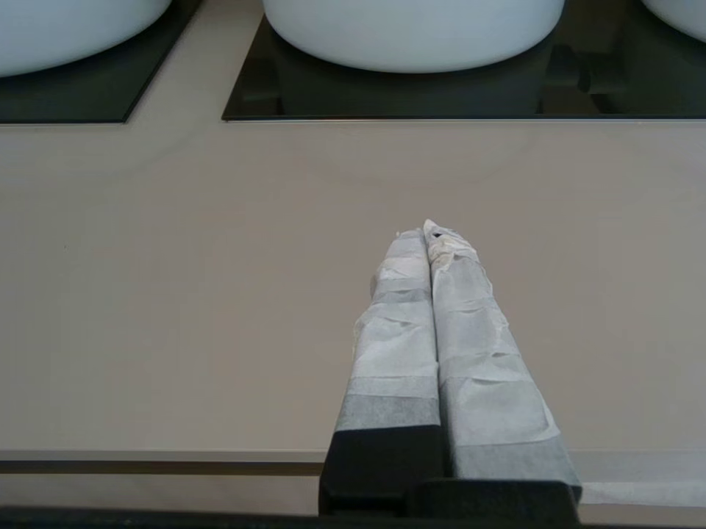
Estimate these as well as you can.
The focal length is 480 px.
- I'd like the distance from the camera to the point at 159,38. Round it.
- Around 47 cm.
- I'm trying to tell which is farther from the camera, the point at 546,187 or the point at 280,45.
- Probably the point at 280,45.
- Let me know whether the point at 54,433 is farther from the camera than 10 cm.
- yes
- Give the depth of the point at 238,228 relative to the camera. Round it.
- It's 30 cm away.
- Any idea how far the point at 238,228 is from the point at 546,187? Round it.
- Straight line: 20 cm.
